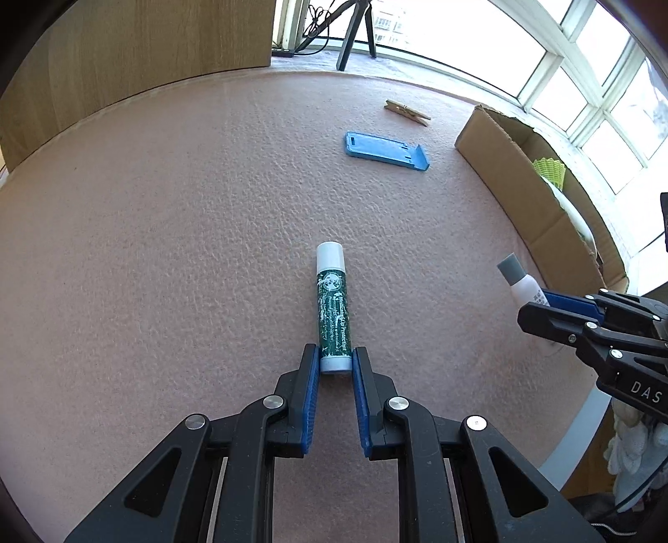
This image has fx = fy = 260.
Query: If I stand where the camera is, which way do I move my hand to go from the bottle seen at (x=525, y=291) to the wooden clothespin, left or right?
Result: left
Query: From the camera's view, which side of the wooden clothespin should you push, right or left, to slide it away from the bottle seen at (x=525, y=291)?
Result: right
Query: After a quarter turn clockwise of the image, which of the bottle seen at (x=525, y=291) or the wooden clothespin lies closer to the left edge?
Result: the bottle
